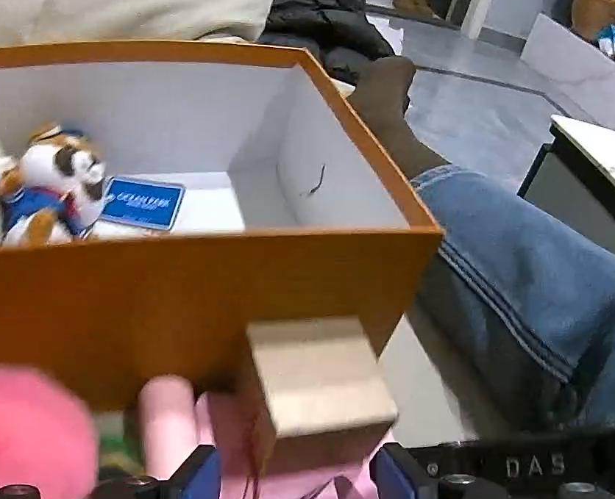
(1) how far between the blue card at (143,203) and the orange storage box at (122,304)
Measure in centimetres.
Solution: 18.1
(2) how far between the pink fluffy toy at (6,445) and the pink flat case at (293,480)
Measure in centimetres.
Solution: 13.4
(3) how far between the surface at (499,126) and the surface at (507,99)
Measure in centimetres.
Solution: 35.0
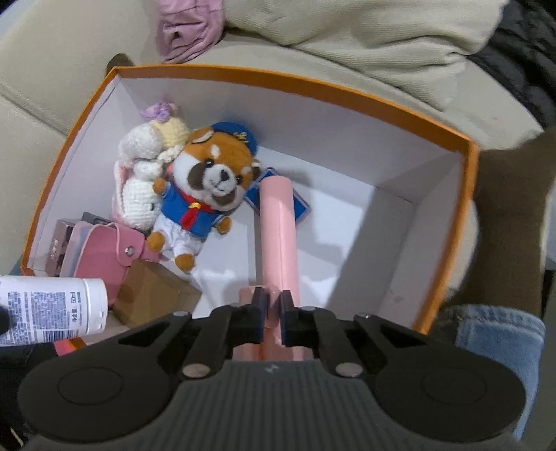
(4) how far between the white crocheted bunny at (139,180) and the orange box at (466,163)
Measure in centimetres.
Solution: 24.9
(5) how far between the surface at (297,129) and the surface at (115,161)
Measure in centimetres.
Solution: 19.6
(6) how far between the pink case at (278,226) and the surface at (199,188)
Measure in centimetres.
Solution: 7.0
